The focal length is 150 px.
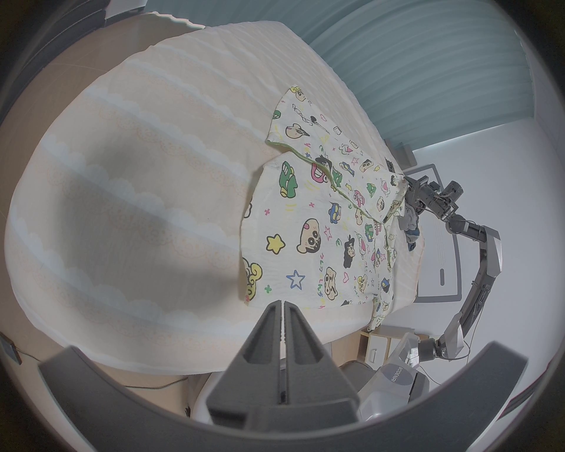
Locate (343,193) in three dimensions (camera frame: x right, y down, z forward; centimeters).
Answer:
(12.8, -6.8, 29.8)

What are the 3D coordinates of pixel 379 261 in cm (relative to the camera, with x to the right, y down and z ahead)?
(27.5, 10.0, 37.9)

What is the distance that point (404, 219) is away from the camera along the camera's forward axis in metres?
0.737

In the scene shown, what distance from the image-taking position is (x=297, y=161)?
0.671 ft

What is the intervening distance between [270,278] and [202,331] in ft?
0.269

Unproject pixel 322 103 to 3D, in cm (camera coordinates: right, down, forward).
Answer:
(12.1, -37.3, 37.5)

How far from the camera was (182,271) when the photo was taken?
4.16 inches

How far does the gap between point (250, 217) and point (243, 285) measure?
0.068 metres

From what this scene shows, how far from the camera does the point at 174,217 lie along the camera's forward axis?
110mm

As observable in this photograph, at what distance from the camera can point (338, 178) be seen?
0.982 feet

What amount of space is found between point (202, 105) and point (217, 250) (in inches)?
6.85

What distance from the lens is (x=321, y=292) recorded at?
204mm

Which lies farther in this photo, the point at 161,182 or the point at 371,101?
the point at 371,101

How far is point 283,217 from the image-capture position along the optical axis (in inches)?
6.84

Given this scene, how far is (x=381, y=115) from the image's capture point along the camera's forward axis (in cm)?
121.5

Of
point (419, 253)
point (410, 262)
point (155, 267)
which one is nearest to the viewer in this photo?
point (155, 267)

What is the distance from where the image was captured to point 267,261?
0.514 ft

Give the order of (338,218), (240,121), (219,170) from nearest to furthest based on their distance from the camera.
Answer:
(219,170) < (240,121) < (338,218)

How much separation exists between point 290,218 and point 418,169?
86.08 inches

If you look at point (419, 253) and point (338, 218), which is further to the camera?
point (419, 253)

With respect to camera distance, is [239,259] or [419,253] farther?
[419,253]

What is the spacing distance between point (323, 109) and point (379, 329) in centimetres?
168.7

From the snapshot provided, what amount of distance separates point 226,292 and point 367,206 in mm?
399
